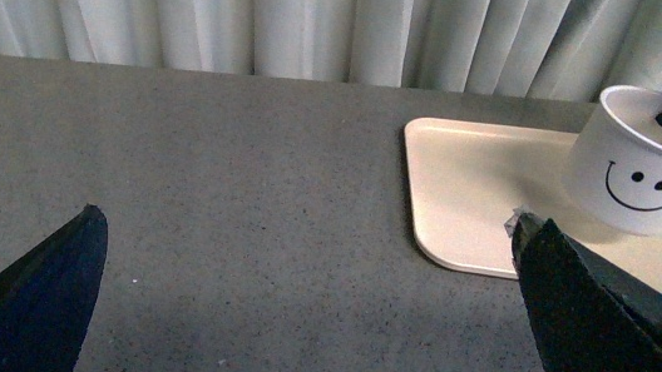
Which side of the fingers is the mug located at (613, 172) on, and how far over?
Right: 25.5 cm.

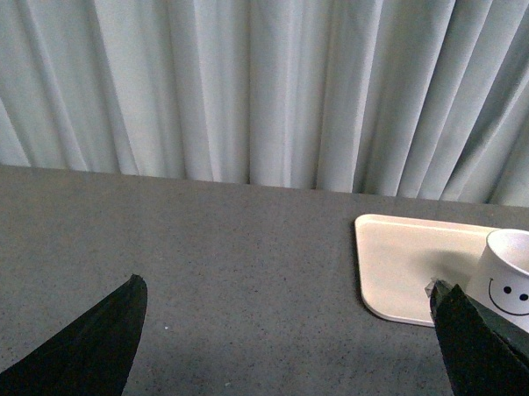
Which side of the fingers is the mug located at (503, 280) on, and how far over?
Right: 25.1 cm.

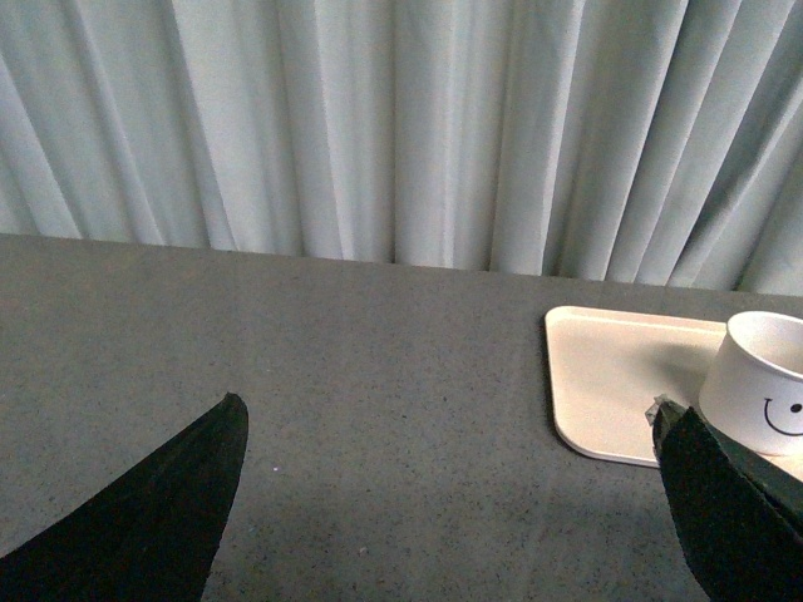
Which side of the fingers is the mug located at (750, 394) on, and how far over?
Right: 25.1 cm.

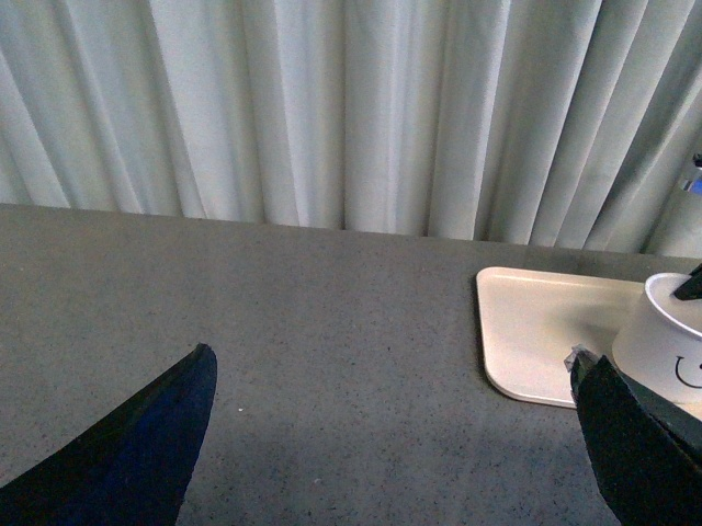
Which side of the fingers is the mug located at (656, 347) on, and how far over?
Right: 25.2 cm.

